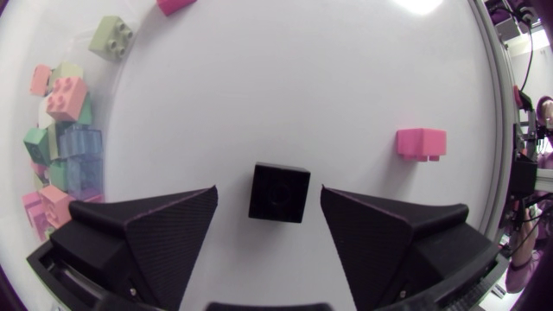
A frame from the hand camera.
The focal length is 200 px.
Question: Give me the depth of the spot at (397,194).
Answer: 13.3 cm

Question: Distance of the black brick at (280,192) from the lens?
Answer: 10.8 cm

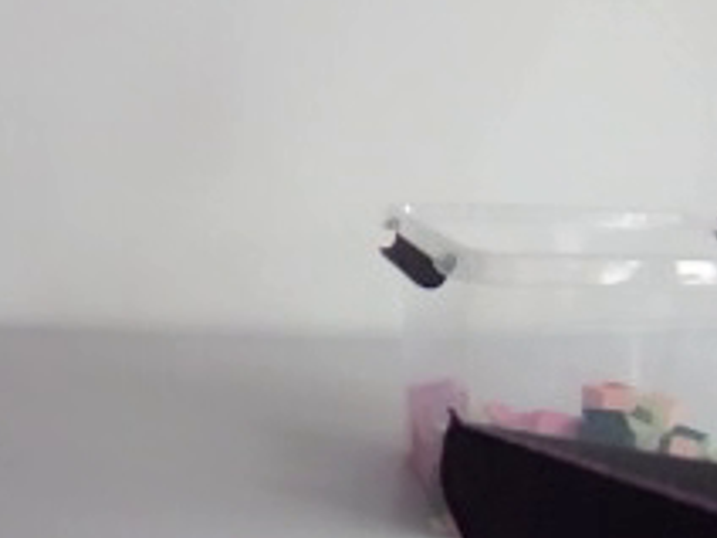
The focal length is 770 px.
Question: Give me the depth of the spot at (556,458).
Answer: 8.2 cm

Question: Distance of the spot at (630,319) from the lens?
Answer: 40.5 cm

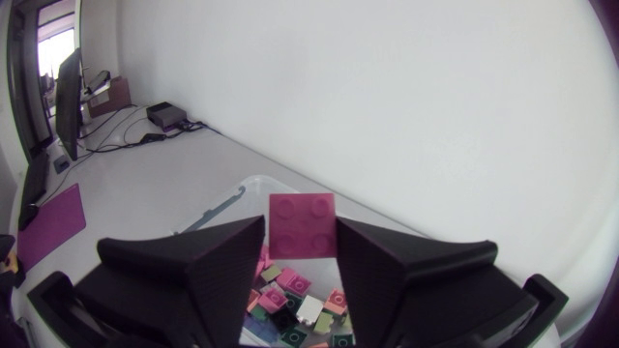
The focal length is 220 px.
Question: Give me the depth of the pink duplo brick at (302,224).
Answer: 12.2 cm

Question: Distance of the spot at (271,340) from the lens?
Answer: 23.3 cm

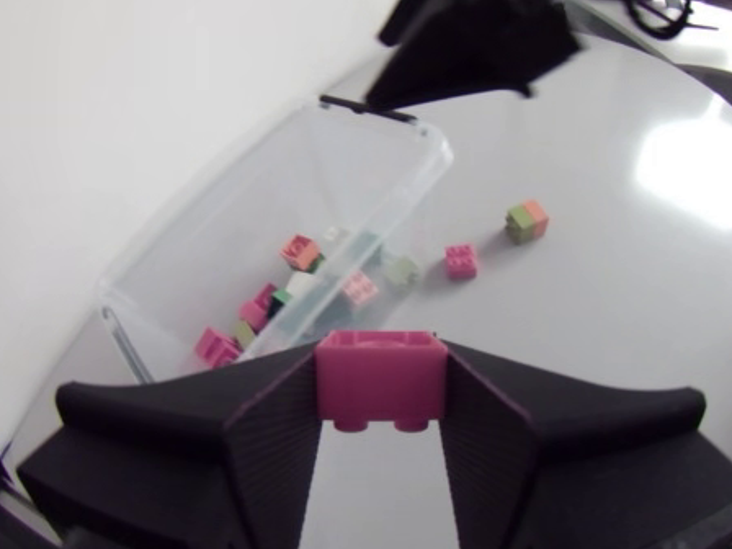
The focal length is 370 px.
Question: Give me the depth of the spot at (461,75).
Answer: 12.5 cm

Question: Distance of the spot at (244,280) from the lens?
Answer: 38.8 cm

